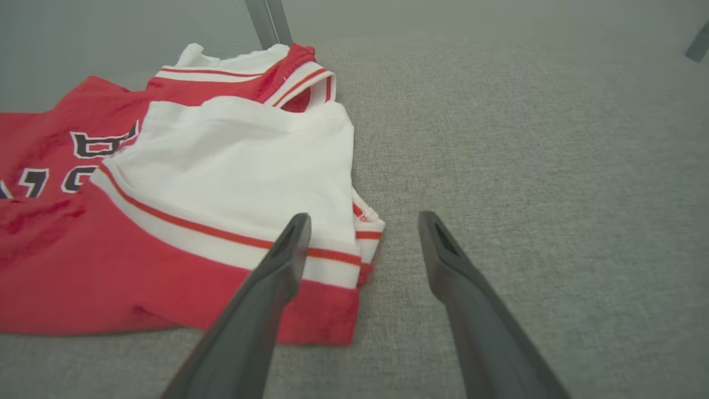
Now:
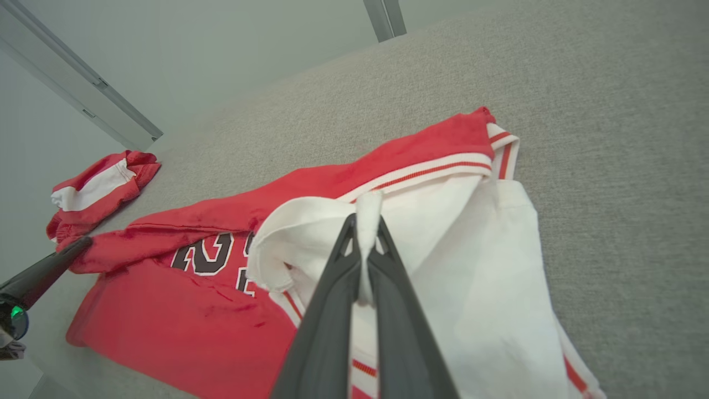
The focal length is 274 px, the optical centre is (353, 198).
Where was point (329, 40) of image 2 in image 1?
[208, 39]
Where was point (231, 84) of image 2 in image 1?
[80, 68]
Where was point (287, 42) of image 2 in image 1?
[155, 31]
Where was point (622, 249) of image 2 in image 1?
[401, 341]
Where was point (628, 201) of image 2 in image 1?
[417, 278]
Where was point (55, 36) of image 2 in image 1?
out of view
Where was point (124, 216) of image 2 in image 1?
out of view
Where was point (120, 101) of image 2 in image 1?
out of view
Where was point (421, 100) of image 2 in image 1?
hidden
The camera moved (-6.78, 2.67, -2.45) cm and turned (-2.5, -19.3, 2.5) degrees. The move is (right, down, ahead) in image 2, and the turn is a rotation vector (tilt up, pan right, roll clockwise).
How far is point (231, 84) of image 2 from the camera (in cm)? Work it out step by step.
In image 1: (80, 68)
Lens distortion: too large to triangulate
Depth: about 87.9 cm
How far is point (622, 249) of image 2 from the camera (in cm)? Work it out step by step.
In image 1: (401, 341)
Lens distortion: too large to triangulate
Depth: about 12.0 cm
